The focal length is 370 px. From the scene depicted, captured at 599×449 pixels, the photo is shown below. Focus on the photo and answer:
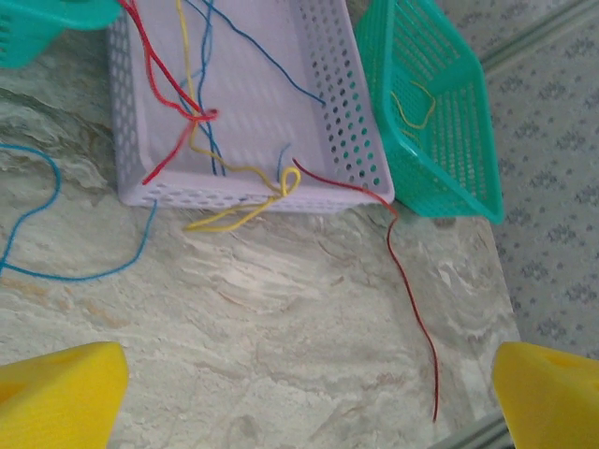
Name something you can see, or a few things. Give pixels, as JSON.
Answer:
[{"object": "white basket", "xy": [262, 197]}]

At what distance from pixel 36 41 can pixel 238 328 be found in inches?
9.66

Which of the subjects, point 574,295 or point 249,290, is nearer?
point 249,290

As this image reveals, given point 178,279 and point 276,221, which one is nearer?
point 178,279

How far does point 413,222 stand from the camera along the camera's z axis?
0.547 m

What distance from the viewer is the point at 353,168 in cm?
41.1

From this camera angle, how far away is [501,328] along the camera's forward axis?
637mm

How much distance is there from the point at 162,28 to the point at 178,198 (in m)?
0.186

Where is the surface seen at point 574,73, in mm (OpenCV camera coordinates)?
(535, -301, 719)

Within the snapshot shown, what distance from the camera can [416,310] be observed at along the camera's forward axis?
489 millimetres

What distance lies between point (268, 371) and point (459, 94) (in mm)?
574

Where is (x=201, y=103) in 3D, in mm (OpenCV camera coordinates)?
(-99, -117, 352)

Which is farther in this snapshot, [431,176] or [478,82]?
[478,82]

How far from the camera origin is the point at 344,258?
42.6 cm

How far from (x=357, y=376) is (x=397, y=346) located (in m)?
0.081

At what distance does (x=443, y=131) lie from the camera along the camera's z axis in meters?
0.630

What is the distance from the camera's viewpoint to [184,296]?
11.43 inches

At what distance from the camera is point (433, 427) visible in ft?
1.451
